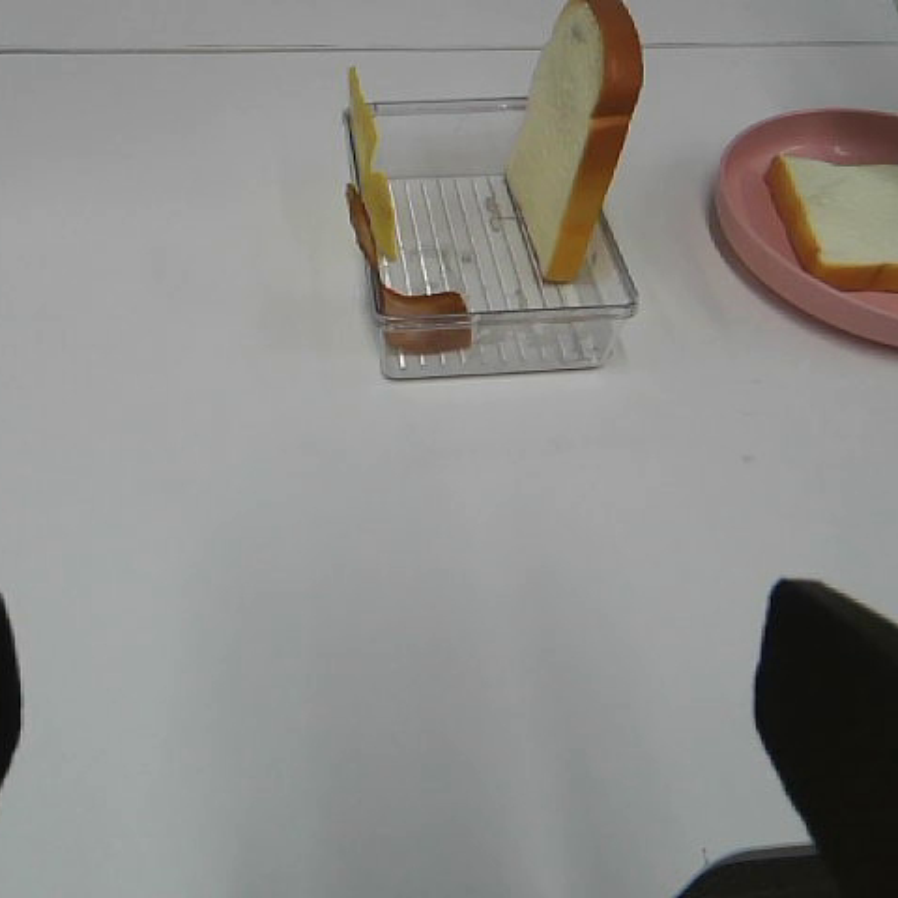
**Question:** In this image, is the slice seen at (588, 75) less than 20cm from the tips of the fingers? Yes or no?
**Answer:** no

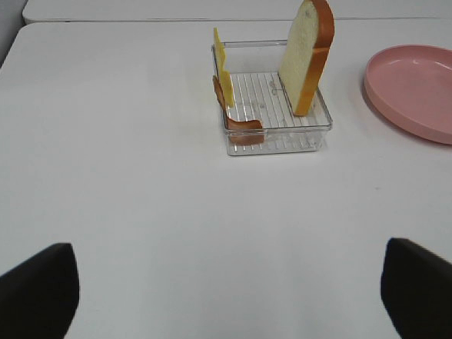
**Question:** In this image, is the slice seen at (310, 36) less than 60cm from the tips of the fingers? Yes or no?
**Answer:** yes

